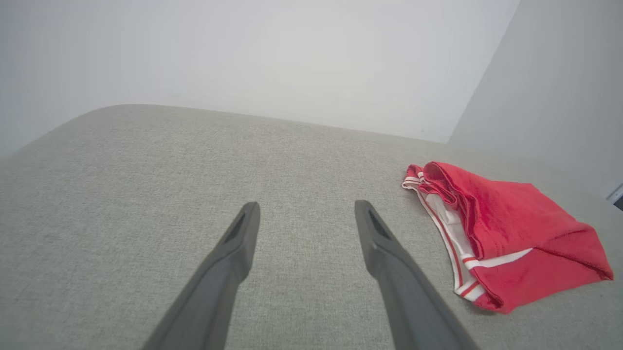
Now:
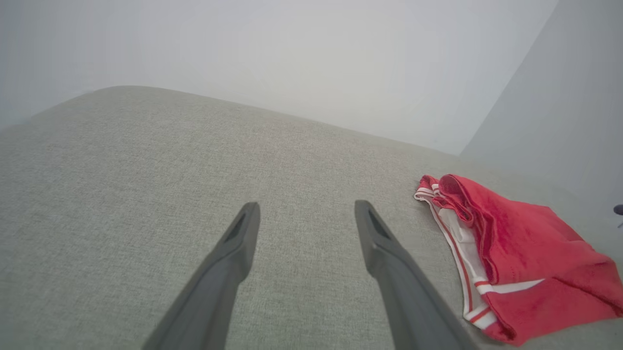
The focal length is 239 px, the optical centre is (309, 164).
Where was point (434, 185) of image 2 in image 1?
[419, 174]
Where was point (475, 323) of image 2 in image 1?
[465, 296]
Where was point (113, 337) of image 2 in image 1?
[133, 339]
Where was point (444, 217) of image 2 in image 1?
[431, 202]
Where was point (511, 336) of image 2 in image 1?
[499, 305]
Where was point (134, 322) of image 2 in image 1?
[151, 324]
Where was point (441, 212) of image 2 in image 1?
[428, 198]
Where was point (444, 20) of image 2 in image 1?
[419, 13]
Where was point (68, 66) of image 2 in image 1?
[56, 90]
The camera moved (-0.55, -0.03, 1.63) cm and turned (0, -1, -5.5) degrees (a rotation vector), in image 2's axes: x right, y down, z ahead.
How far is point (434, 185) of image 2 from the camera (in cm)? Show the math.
Same point in image 1: (419, 174)
Lens distortion: small
Without the rotation = (419, 174) rotated by (0, 1, 5.5) degrees = (423, 185)
Parallax in x = 423 - 434 = -11 px
Pixels from centre = 423 - 309 = 114 px
Depth = (focal length * move right - pixels from centre * move ahead) / parallax = (239 * (-0.55) - 114 * 1.63) / (-11) = (-131.45 - 185.82) / (-11) = -317.27 / (-11) = 28.8 cm
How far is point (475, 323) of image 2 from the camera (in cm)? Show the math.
Same point in image 1: (465, 296)
Lens distortion: too large to triangulate
Depth: about 18.9 cm
